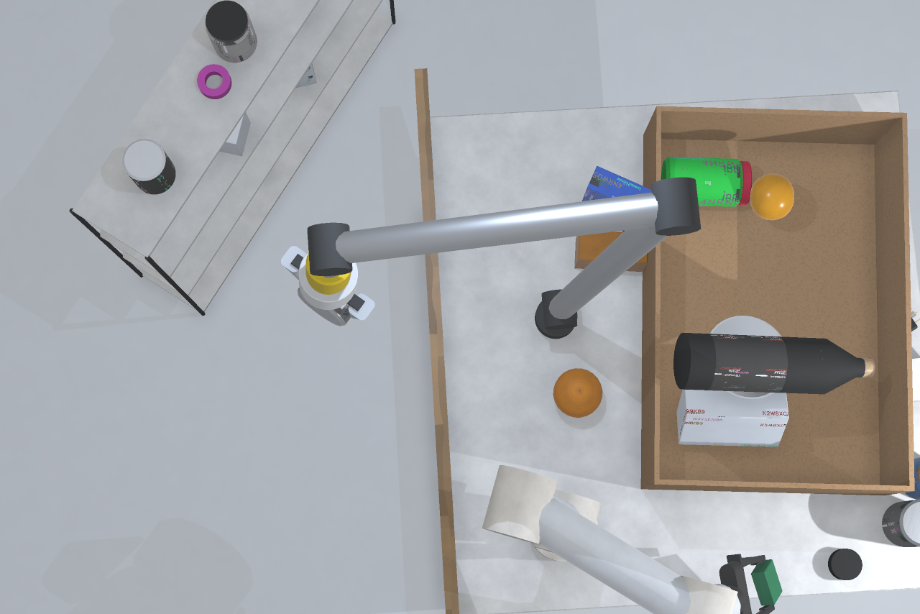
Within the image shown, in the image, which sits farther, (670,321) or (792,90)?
(792,90)

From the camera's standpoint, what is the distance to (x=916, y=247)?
344.7 cm

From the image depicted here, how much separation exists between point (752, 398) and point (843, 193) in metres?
0.42

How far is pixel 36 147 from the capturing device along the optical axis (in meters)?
3.47

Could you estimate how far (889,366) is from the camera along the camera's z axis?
2550 mm

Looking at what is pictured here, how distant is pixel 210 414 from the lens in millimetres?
3377

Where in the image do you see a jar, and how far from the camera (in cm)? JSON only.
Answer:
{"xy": [714, 179], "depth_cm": 258.5}

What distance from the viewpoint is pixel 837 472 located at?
259.0 centimetres

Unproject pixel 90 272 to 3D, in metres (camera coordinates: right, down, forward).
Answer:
(-0.802, -0.076, 3.424)

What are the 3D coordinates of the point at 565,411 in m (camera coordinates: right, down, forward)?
(0.171, 0.170, 2.557)

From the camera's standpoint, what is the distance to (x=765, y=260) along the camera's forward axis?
264.5 cm

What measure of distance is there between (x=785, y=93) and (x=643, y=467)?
1.27 meters

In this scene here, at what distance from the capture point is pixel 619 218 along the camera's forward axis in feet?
6.00

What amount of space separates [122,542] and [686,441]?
1357mm

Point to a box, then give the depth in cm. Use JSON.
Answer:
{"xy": [731, 419], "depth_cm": 250.0}

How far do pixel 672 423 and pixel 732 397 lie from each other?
132 millimetres

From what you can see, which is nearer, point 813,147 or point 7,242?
point 813,147

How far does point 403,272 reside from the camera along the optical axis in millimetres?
3429

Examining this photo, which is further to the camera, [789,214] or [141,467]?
[141,467]
